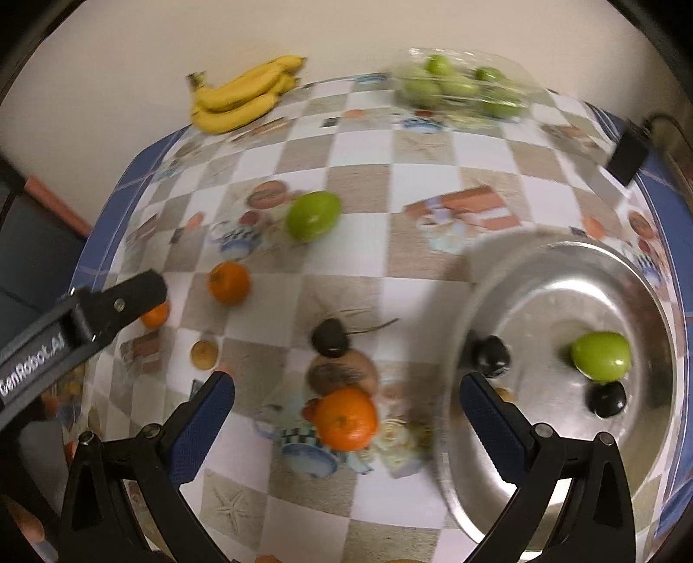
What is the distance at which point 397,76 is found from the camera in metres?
0.245

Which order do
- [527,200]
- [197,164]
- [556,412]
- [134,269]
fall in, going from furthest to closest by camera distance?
1. [197,164]
2. [134,269]
3. [527,200]
4. [556,412]

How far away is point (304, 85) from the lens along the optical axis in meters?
0.359

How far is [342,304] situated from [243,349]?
9.2 centimetres

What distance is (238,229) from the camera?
0.841ft

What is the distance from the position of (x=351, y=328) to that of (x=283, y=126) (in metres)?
0.301

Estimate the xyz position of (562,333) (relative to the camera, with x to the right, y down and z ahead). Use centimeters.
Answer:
(16.4, 2.7, 15.0)

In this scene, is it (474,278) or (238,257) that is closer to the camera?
(474,278)

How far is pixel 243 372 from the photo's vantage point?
0.658ft

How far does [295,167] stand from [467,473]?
32.0cm

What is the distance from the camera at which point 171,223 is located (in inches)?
11.73

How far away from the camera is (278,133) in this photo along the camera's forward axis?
305mm

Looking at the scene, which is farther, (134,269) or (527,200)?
(134,269)

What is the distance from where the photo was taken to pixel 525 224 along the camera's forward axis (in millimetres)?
186

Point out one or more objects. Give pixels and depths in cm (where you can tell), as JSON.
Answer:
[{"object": "dark plum", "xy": [329, 338], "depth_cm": 17.6}, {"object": "green fruit", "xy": [600, 355]}, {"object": "black box", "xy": [628, 156]}, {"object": "orange", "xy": [345, 418], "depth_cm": 14.1}, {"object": "steel plate", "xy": [541, 276], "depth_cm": 15.8}]

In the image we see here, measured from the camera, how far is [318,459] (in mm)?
164

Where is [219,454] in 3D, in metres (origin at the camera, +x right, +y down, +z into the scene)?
(-0.107, 0.133, 0.178)

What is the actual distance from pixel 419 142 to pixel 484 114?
11.3 centimetres
